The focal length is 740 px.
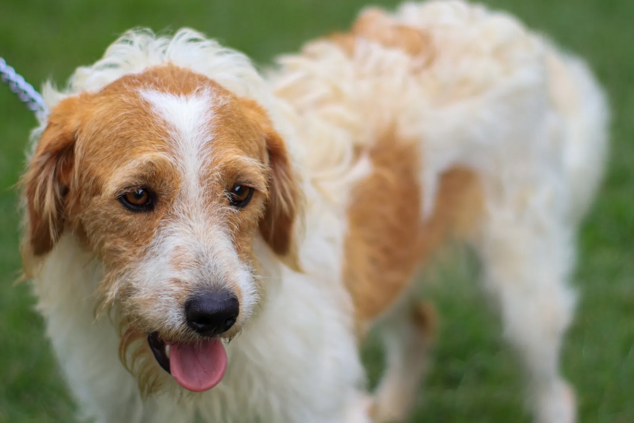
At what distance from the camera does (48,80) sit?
2.87 meters

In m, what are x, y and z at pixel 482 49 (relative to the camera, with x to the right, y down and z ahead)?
(0.86, -0.84, 3.80)

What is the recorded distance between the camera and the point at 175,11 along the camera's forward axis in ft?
30.7

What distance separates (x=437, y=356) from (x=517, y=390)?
597 millimetres

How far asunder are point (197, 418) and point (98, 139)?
45.0 inches

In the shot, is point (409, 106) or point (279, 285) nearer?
point (279, 285)

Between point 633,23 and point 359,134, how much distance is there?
794 cm

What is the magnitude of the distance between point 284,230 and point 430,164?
3.75 feet

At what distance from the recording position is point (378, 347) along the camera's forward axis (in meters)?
5.19

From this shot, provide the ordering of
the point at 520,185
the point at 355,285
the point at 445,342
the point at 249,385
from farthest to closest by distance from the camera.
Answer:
the point at 445,342
the point at 520,185
the point at 355,285
the point at 249,385

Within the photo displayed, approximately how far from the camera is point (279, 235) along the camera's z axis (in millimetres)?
2729

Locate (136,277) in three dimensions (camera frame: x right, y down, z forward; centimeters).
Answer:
(-58, 21, 235)

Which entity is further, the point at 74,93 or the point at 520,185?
the point at 520,185

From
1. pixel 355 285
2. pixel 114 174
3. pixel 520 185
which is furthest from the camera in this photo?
pixel 520 185

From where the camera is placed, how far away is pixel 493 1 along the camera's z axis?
33.9 feet

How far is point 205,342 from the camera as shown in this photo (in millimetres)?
2506

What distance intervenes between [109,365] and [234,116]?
1.05m

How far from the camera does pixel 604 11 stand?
10242 mm

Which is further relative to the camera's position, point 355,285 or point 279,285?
point 355,285

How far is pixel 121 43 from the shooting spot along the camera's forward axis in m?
2.96

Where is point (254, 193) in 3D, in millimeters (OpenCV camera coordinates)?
(-214, -64, 2539)

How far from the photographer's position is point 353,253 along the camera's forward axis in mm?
3277

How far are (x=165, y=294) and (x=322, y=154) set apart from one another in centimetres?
121
